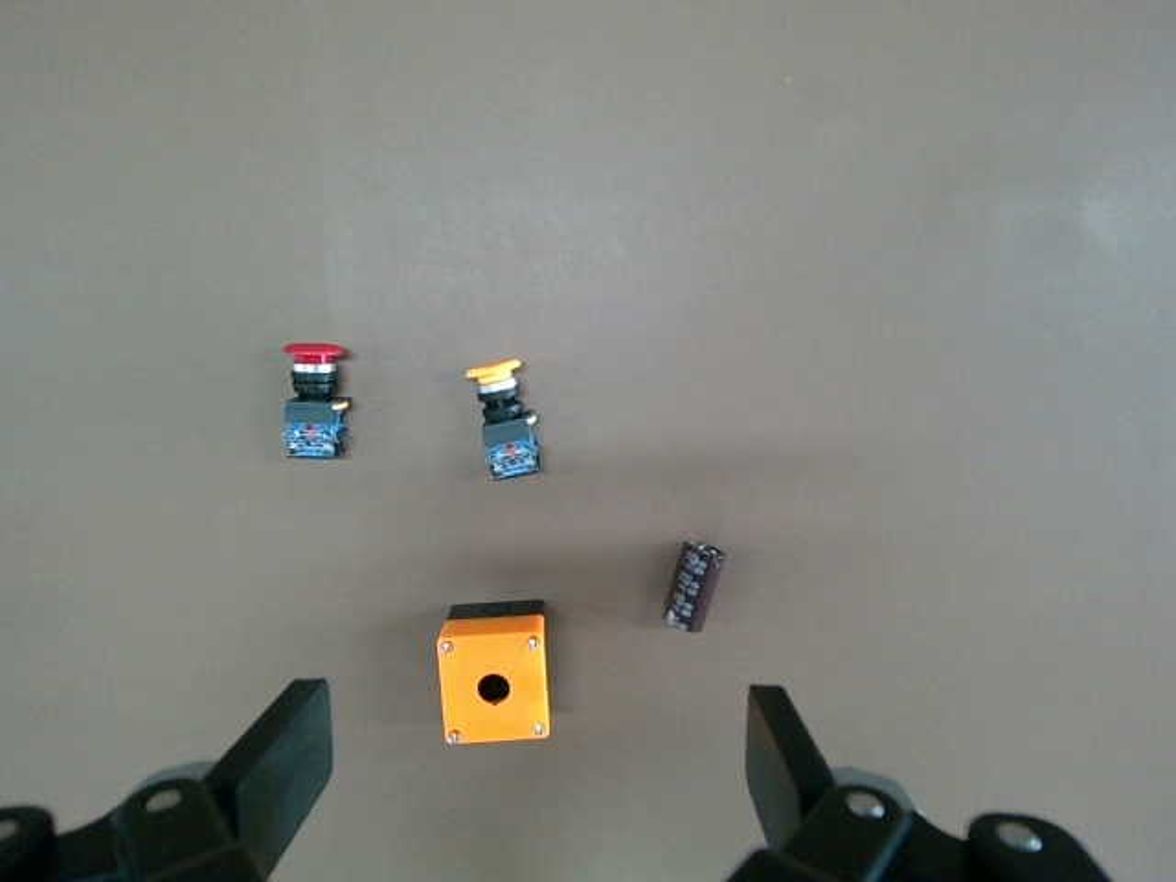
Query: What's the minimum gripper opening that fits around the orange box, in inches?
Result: 2.8
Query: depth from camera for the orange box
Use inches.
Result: 18.8
